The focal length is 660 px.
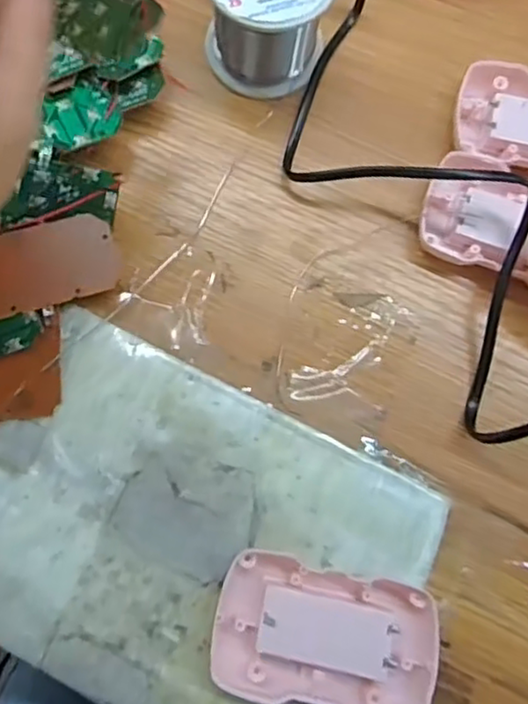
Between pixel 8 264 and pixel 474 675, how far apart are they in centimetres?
27.3

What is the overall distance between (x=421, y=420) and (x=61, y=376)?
0.559 ft

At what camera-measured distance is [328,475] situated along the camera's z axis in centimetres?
31.0

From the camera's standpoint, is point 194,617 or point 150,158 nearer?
point 194,617

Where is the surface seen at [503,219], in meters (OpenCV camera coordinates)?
(0.118, -0.067, 0.329)

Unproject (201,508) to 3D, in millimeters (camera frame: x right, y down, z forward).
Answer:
(-29, 68, 305)

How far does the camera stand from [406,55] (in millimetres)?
347

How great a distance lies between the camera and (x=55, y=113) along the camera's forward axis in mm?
303

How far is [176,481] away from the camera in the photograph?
30.6cm

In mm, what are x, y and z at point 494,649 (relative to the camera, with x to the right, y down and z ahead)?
(97, 125, 308)

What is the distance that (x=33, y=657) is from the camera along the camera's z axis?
11.57 inches

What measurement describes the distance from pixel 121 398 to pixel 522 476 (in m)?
0.189

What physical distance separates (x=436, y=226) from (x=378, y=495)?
13.3cm

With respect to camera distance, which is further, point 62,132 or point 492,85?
point 492,85

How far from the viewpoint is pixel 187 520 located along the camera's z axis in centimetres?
30.4

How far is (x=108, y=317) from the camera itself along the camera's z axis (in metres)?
0.314

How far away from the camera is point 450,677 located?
12.11 inches

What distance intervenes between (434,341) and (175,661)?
0.184 meters

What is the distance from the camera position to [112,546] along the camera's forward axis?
0.301 meters

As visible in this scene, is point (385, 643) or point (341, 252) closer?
point (385, 643)

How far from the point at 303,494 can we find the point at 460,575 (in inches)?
3.03
